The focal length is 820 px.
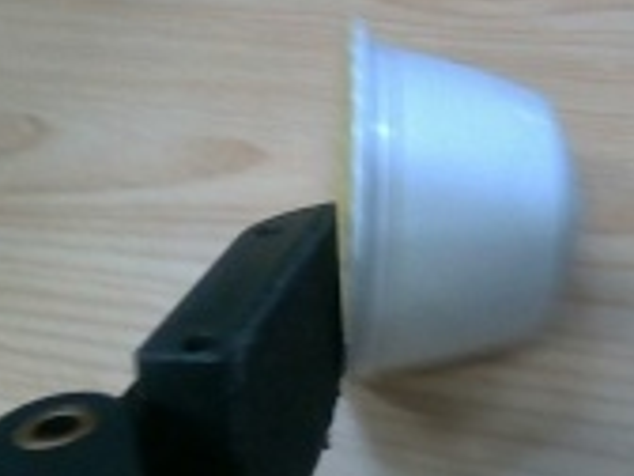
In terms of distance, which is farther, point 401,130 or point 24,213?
point 24,213

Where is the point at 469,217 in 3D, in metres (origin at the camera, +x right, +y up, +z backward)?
(0.021, 0.003, -0.111)

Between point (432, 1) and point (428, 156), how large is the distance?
0.09 meters

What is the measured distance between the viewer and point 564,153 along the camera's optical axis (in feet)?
0.39

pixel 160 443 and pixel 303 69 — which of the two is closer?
pixel 160 443

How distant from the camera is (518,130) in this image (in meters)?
0.12

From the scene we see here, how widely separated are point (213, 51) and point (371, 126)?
95 millimetres

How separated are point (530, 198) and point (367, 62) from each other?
30 millimetres

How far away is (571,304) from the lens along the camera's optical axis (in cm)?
13.0

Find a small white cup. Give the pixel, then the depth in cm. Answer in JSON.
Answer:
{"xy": [454, 232], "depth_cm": 11.0}

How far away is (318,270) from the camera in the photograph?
90 mm

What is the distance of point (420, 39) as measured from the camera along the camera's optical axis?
0.18m

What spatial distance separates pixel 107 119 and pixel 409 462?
0.343 feet

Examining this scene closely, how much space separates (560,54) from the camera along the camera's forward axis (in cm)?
16.5

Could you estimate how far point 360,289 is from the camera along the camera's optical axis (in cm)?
9.3

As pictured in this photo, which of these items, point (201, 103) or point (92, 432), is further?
point (201, 103)

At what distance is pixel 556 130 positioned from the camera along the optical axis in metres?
0.12

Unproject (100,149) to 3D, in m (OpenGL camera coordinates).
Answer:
(-0.043, 0.018, -0.182)
